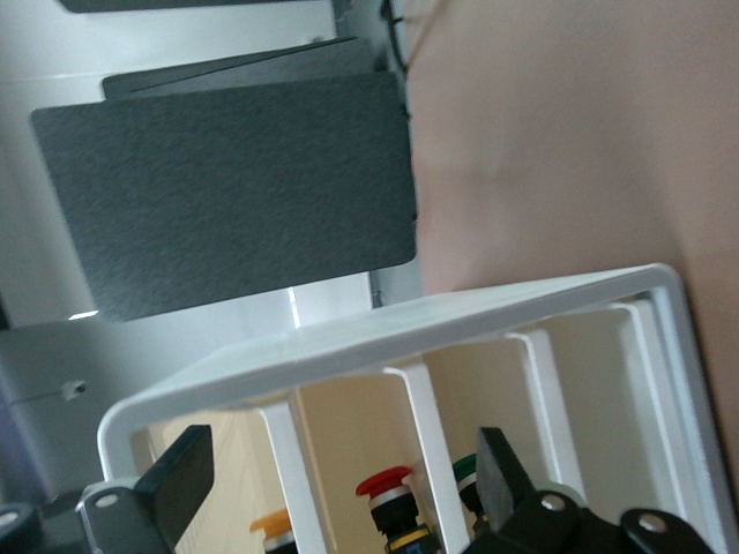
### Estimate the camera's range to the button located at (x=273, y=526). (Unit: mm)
256 millimetres

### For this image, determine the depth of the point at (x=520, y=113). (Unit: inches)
14.1 inches

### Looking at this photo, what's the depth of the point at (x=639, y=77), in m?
0.244 metres

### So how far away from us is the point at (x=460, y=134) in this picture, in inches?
18.5 inches

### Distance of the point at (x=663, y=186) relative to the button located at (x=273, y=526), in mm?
291 millimetres

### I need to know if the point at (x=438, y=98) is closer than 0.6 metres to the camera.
yes

